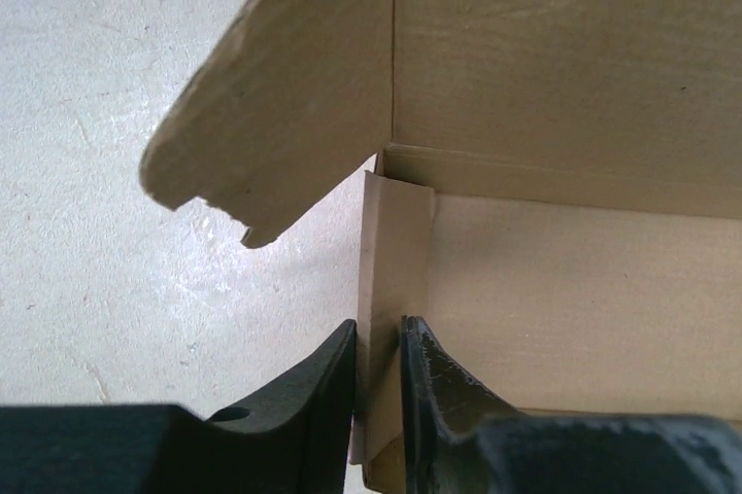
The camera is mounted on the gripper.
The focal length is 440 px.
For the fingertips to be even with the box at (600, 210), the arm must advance 5.1 cm.
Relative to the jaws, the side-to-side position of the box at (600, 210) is 8.6 cm right.
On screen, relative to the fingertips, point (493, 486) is lower.
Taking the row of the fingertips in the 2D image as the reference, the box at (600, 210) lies above it.
